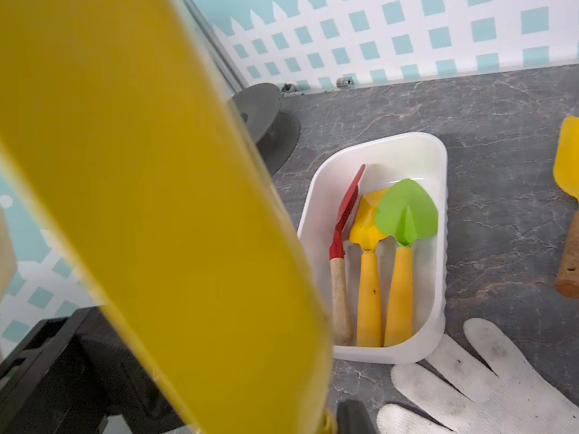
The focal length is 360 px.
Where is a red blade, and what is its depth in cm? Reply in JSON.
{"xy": [348, 202], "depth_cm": 43.4}
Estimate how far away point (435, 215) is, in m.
0.408
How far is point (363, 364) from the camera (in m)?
0.370
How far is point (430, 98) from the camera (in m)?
0.532
